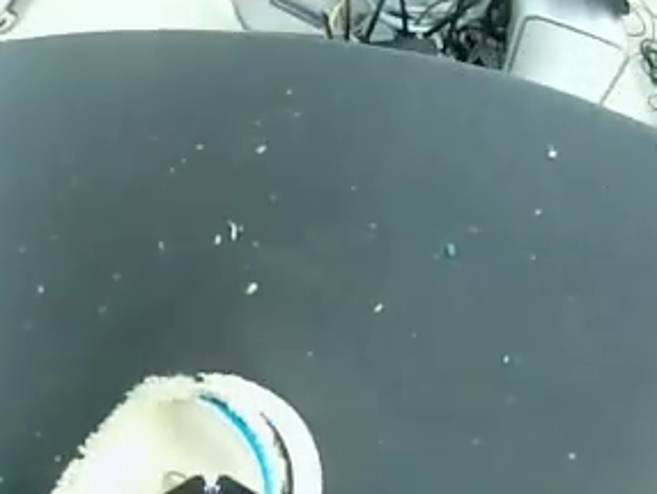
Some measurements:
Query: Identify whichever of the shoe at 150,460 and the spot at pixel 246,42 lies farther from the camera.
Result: The spot at pixel 246,42, I'd say.
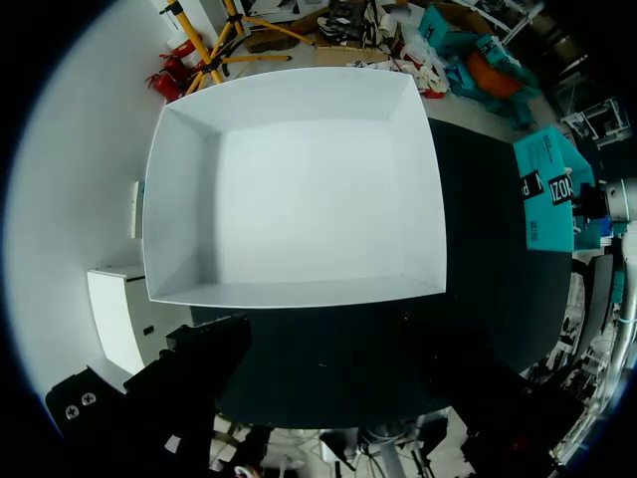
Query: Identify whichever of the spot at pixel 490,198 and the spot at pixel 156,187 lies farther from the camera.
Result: The spot at pixel 490,198, I'd say.
